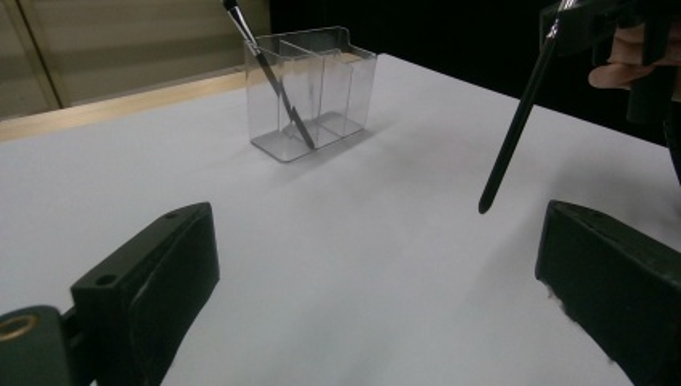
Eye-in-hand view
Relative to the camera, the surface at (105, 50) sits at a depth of 123.9cm.
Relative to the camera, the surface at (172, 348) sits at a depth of 6.8cm.
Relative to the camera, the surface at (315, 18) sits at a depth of 123.5cm.
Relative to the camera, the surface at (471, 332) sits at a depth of 21.1cm.
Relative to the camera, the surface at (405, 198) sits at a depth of 31.1cm.
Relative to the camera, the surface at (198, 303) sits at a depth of 7.8cm.
